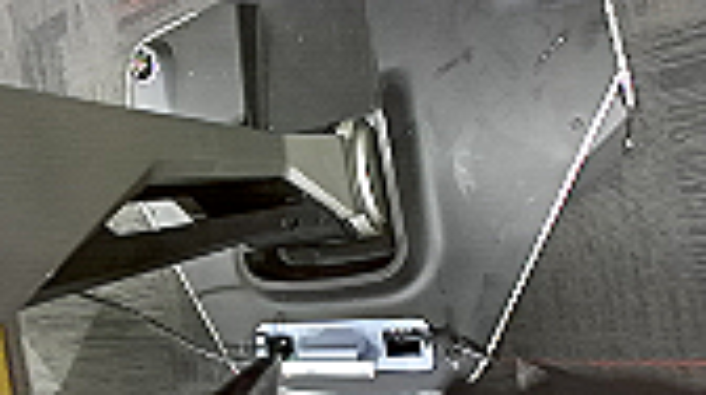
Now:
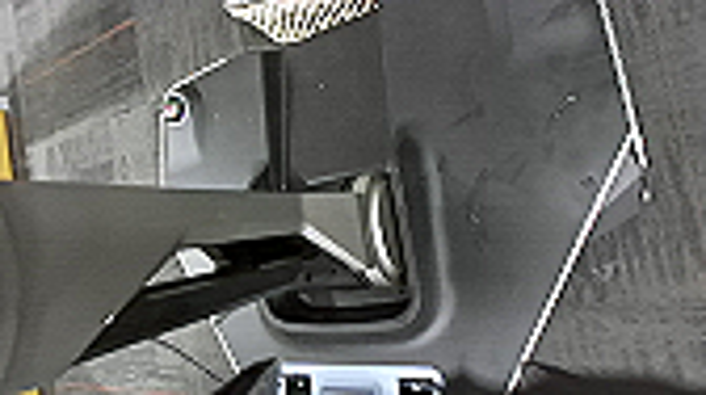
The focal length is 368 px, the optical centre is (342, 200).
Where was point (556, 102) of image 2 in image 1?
[545, 44]
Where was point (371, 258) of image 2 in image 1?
[359, 206]
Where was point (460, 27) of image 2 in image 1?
out of view
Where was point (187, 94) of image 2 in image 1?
[156, 49]
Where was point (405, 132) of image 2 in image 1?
[389, 78]
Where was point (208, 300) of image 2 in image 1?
[179, 245]
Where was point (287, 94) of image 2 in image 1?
[265, 49]
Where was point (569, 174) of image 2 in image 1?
[557, 116]
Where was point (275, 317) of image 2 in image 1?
[253, 275]
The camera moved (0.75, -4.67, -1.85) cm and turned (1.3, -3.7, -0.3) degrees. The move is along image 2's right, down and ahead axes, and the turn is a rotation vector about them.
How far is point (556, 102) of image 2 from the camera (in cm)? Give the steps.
Match in image 1: (545, 44)
Lens distortion: small
Corrected for the turn = (545, 44) rotated by (-1.3, 3.7, 0.3) degrees = (576, 49)
Disparity in y = 49 − 102 = -53 px
Pixels from centre = 49 − 200 = -151 px
Depth = (focal length × move down − pixels from centre × move ahead) ÷ disparity = (368 × (-4.67) − (-151) × (-1.85)) ÷ (-53) = (-1718.56 − 279.35) ÷ (-53) = -1997.91 ÷ (-53) = 37.7 cm
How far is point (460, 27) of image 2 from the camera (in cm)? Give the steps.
Match in image 1: out of view, so can't triangulate
Estimated depth ≈ 42.1 cm
